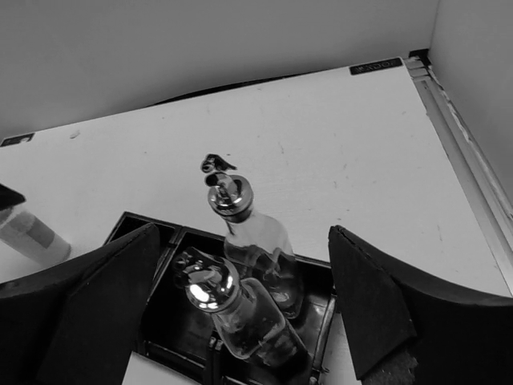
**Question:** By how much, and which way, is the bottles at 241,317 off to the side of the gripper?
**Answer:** Left: 0.5 cm.

